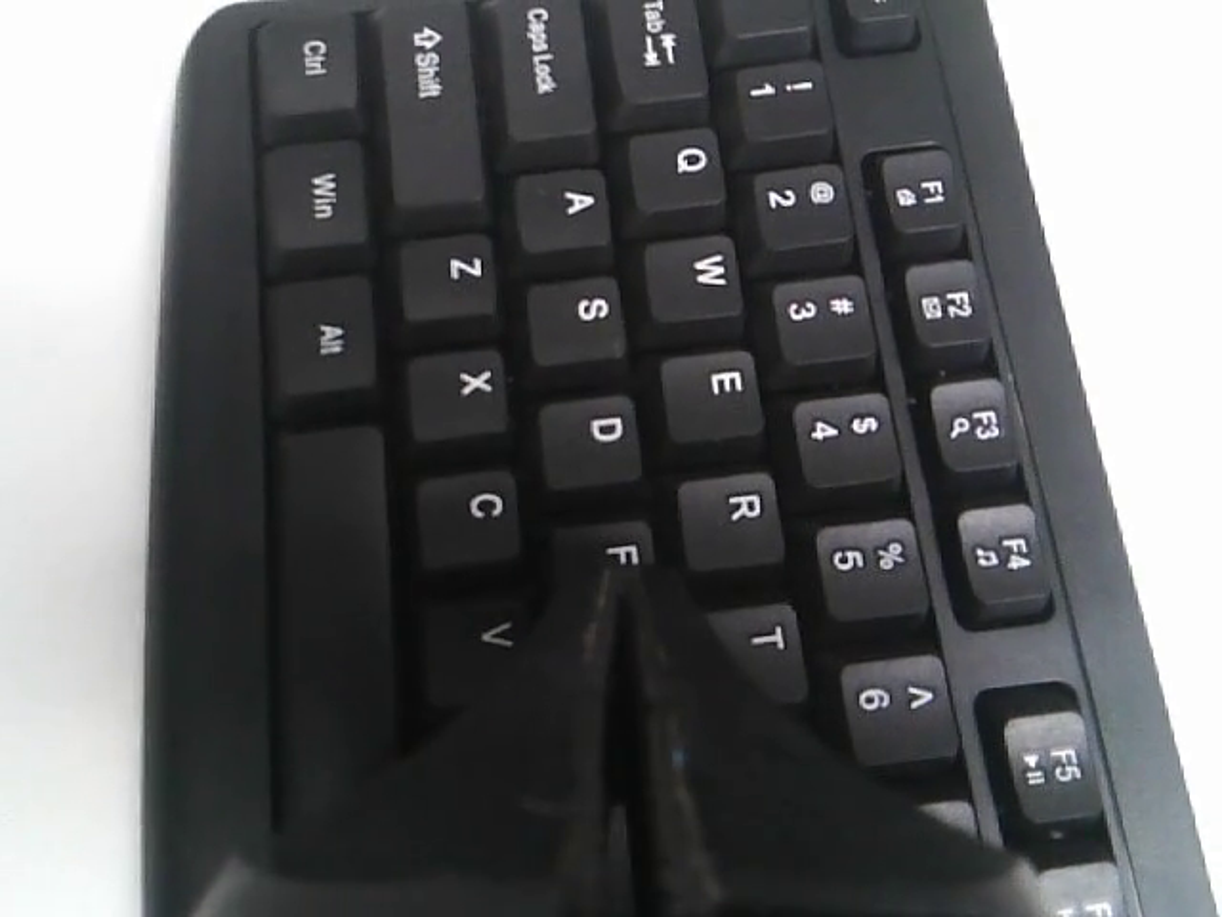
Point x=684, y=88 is 1.6 centimeters above the tabletop.
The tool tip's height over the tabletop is 2.8 centimeters.
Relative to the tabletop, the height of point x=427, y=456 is 1.5 centimeters.
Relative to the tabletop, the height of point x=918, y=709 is 1.8 centimeters.
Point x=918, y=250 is 1.6 centimeters above the tabletop.
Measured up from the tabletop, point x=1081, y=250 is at 0.0 centimeters.
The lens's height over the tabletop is 15.2 centimeters.
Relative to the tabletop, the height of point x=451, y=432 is 1.7 centimeters.
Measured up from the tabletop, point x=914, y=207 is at 1.6 centimeters.
